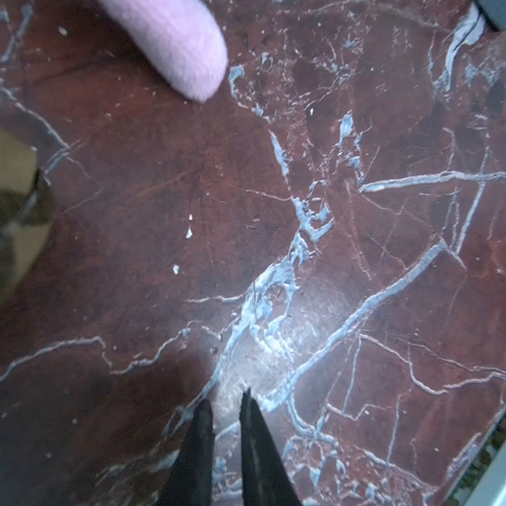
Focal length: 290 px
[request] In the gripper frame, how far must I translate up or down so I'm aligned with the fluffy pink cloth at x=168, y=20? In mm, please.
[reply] In the gripper's frame, the fluffy pink cloth sits relative to its pointing line, up or down, at 110mm up.
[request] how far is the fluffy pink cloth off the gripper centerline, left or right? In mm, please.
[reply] Laterally, the fluffy pink cloth lies away from the gripper tips by 22mm left.
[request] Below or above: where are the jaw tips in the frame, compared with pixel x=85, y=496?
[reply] In the frame, the jaw tips are above pixel x=85, y=496.
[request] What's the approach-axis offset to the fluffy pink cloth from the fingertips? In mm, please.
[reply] Along where the gripper points, the separation between its tips and the fluffy pink cloth is 69mm.
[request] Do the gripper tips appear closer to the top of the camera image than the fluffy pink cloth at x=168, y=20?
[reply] No.
